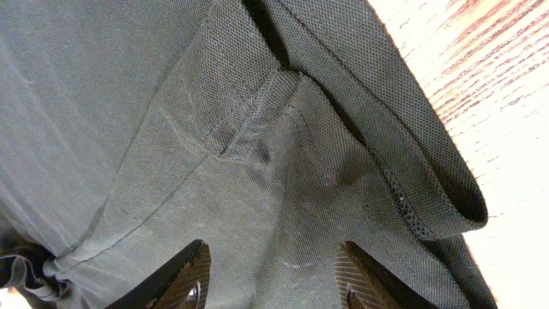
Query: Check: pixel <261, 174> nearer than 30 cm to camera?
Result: yes
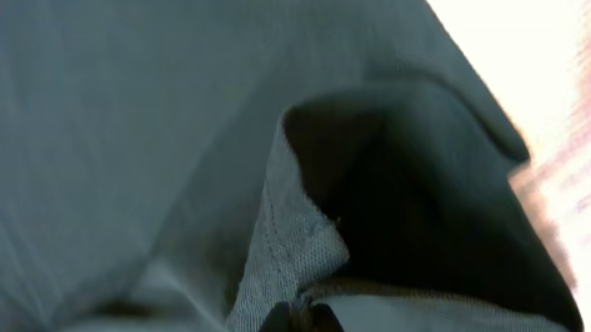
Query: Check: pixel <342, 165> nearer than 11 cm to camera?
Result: no
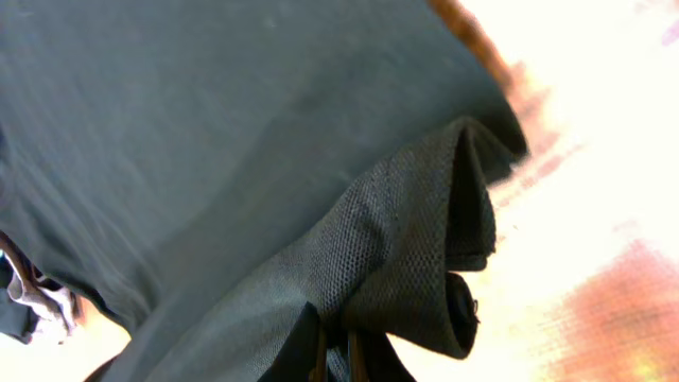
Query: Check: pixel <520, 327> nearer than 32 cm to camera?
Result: yes
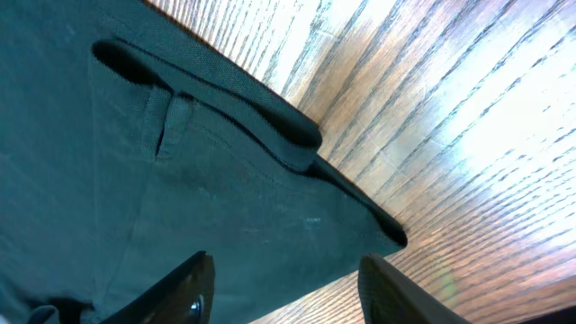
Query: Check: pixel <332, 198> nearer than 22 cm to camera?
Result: yes
